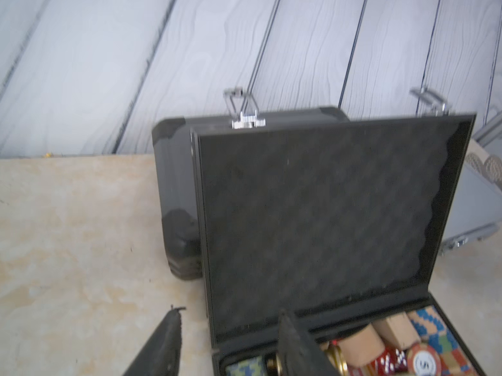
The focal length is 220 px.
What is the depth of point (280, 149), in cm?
17.6
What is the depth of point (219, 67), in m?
0.34
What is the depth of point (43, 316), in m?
0.25
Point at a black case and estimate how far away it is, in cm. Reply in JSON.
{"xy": [324, 202], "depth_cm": 20.3}
